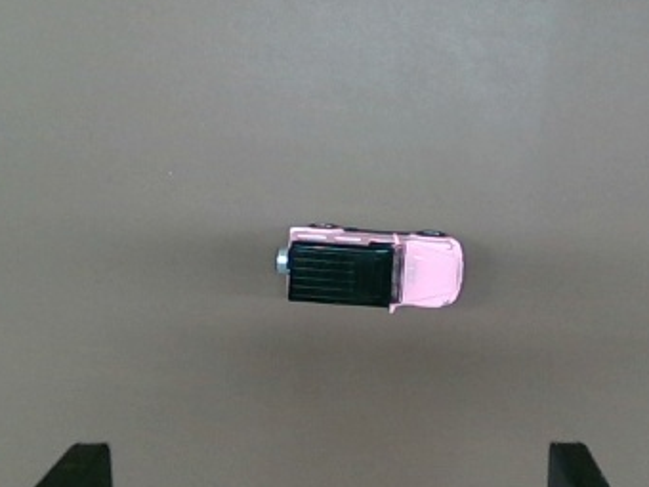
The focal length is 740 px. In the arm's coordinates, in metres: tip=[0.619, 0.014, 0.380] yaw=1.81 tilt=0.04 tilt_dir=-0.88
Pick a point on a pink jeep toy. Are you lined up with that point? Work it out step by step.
Pink jeep toy: at (354, 266)
Spot straight below the gripper: (384, 206)
Gap right in the image ≈ -0.019 m
Gap up in the image ≈ -0.033 m
Image right, in the arm's axes = (cos(yaw), sin(yaw)) = (cos(1.81), sin(1.81)) = (-0.237, 0.972)
Image up, in the arm's axes = (-sin(yaw), cos(yaw)) = (-0.972, -0.237)
Move = gap right × image right + gap up × image up = -0.019 × (-0.237, 0.972) + (-0.033) × (-0.972, -0.237) = (0.037, -0.011) m
Target = tip + move = (0.619, 0.014) + (0.037, -0.011) = (0.656, 0.003) m
Distance to move = √(0.037² + (-0.011)²) = 0.039 m
Lined up (within 0.02 m)? 0.039 ≥ 0.02, so no
